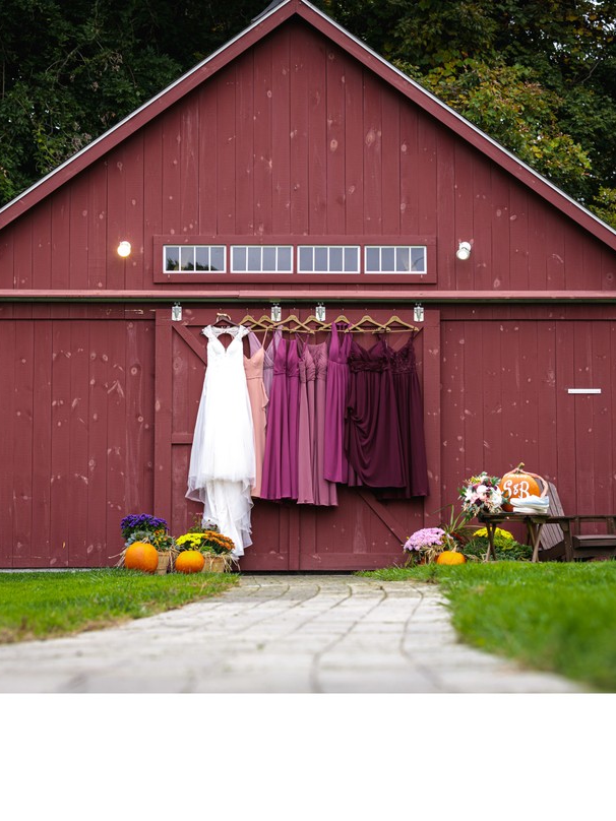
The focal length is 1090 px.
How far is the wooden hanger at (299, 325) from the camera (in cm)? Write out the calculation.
Opposite edges: (276, 323), (318, 325)
Physical size ≈ 42.7 cm
Apparent size = √((318 − 276)² + (325 − 323)²) = 42 px
Distance = focal length × physical size / apparent size = 1090 × 42.7 / 42 = 1108.2 cm
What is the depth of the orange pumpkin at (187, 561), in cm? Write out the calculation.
Opposite edges: (174, 561), (205, 561)
Physical size ≈ 27.1 cm
Apparent size = 205 − 174 = 31 px
Distance = focal length × physical size / apparent size = 1090 × 27.1 / 31 = 952.9 cm
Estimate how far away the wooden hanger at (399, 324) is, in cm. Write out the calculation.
Opposite edges: (383, 327), (420, 327)
Physical size ≈ 38.8 cm
Apparent size = 420 − 383 = 37 px
Distance = focal length × physical size / apparent size = 1090 × 38.8 / 37 = 1143.0 cm
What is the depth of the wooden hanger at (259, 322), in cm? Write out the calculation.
Opposite edges: (239, 320), (278, 325)
Physical size ≈ 40.1 cm
Apparent size = √((278 − 239)² + (325 − 320)²) = 39 px
Distance = focal length × physical size / apparent size = 1090 × 40.1 / 39 = 1120.7 cm
